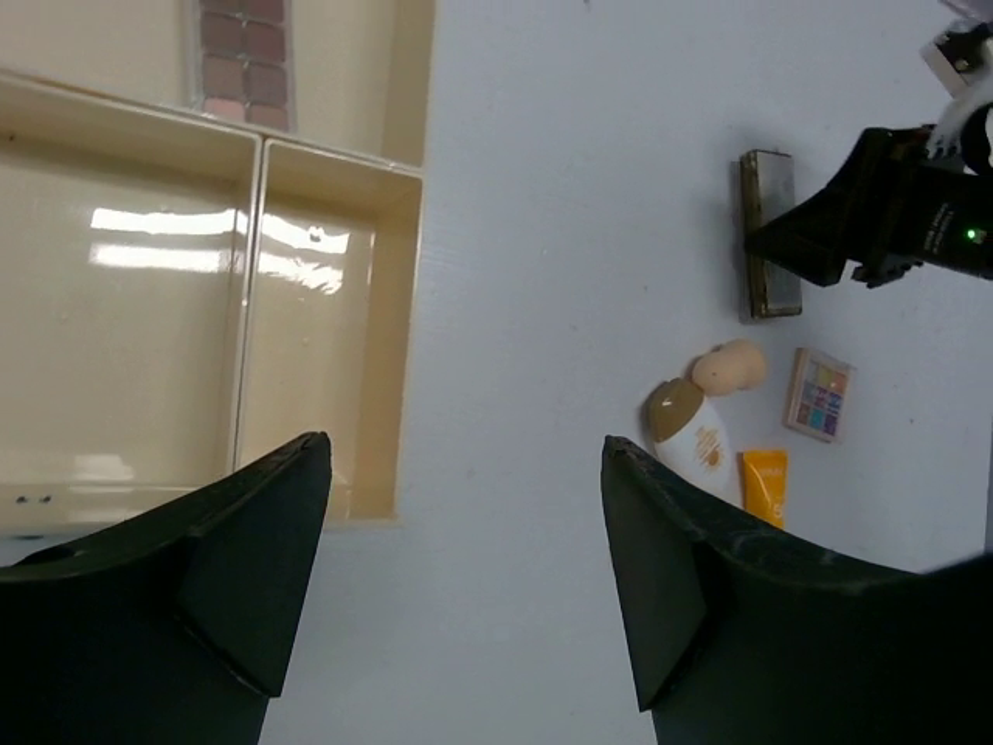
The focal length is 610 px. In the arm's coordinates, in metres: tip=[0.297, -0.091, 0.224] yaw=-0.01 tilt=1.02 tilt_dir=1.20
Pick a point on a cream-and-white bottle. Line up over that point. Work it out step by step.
Cream-and-white bottle: pixel (688, 427)
Where the gripper would land: (291, 421)
Error right in the picture ≈ 0.269 m
Error up in the picture ≈ -0.008 m
Picture right, in the arm's axes = (cos(yaw), sin(yaw)) = (cos(-0.01), sin(-0.01)) = (1.000, -0.010)
Picture up, in the arm's axes = (-sin(yaw), cos(yaw)) = (0.010, 1.000)
Move = error right × picture right + error up × picture up = 0.269 × (1.000, -0.010) + (-0.008) × (0.010, 1.000) = (0.269, -0.011) m
Goal = tip + move = (0.297, -0.091) + (0.269, -0.011) = (0.566, -0.102) m
Length of the move = √(0.269² + (-0.011)²) = 0.269 m
Lined up already (within 0.02 m)? 0.269 ≥ 0.02, so no
